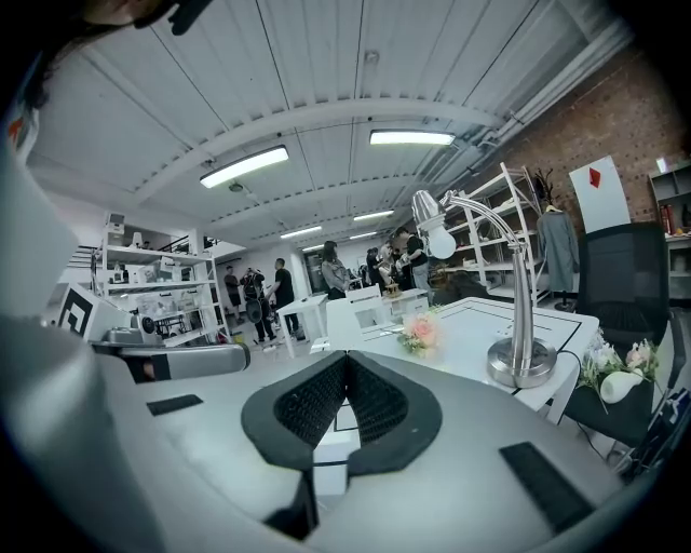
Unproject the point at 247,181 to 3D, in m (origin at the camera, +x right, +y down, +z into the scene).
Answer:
(-1.720, -1.543, 2.337)

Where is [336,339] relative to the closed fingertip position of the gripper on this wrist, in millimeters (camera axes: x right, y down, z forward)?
(-16, 84, 207)

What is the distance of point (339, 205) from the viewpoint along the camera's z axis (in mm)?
4309

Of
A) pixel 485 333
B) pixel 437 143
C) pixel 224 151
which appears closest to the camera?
pixel 485 333

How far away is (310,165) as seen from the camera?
8.041 ft

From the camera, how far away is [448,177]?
2.927 m

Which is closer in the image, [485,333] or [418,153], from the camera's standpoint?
[485,333]

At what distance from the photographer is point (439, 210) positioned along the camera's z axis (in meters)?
0.256

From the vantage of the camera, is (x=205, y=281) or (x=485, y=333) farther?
(x=205, y=281)

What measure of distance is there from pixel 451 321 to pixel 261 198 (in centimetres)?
370.5

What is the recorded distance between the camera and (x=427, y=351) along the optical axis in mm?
377

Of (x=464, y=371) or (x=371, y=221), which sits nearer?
(x=464, y=371)

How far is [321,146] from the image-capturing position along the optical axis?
6.716 feet

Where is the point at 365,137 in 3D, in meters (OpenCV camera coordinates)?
(0.263, -2.000, 2.022)

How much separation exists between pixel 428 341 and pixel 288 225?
507.7 centimetres

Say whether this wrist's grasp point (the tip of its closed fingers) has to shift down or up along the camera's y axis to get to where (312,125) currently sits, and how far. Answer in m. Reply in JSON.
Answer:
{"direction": "up", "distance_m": 1.888}

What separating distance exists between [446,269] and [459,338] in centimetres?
368.6

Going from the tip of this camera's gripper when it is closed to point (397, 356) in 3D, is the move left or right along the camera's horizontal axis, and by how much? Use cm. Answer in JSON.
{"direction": "right", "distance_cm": 14.8}

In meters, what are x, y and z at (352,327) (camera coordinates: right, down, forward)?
(0.009, 0.112, 0.314)

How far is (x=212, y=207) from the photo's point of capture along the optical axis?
263.1cm

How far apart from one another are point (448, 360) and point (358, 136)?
2.747 m

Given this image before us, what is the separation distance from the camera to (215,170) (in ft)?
4.797

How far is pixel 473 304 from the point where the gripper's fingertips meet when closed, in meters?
0.775

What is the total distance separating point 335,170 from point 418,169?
1.830m

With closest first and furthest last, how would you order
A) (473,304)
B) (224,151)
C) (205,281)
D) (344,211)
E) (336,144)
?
(473,304), (224,151), (336,144), (205,281), (344,211)

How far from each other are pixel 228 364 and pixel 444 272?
4194 mm

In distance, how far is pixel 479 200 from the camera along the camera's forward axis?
245.4 centimetres
